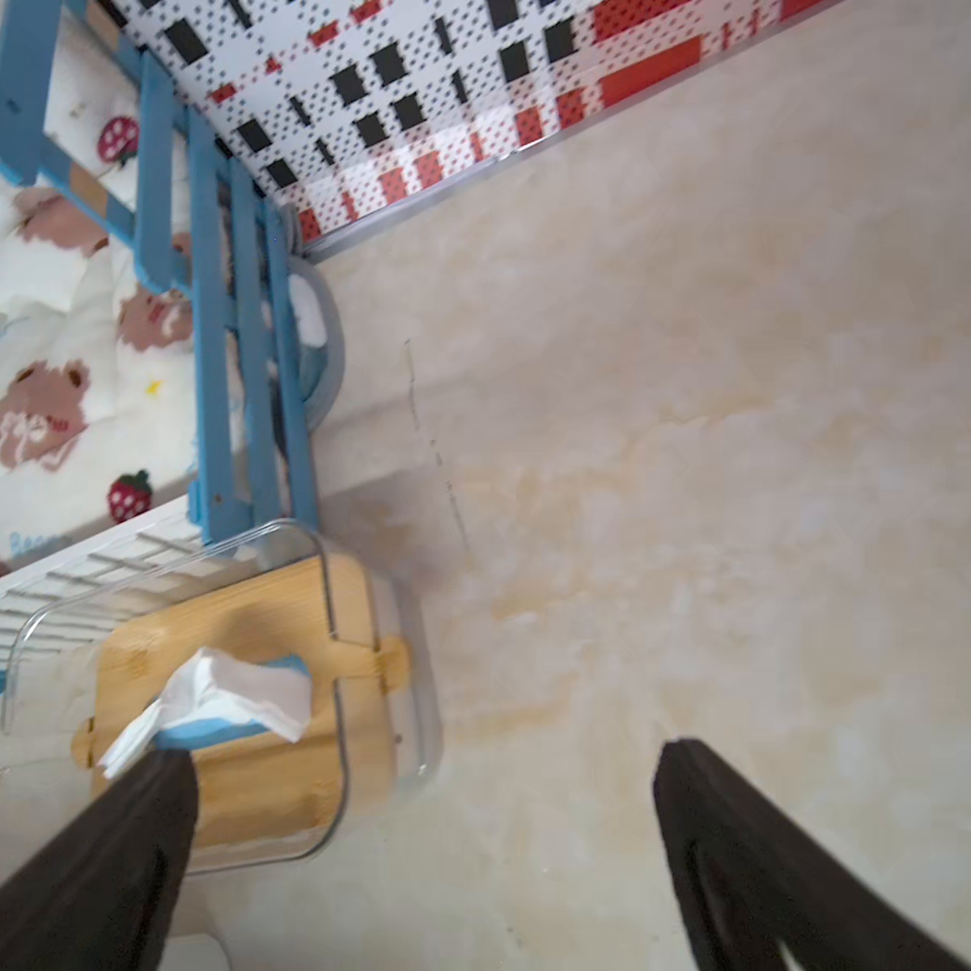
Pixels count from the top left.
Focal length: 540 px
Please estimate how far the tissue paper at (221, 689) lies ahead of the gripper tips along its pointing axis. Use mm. 105 mm
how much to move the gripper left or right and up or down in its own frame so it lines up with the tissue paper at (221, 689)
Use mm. left by 85 mm and down by 90 mm
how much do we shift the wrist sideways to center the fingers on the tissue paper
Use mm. left by 85 mm
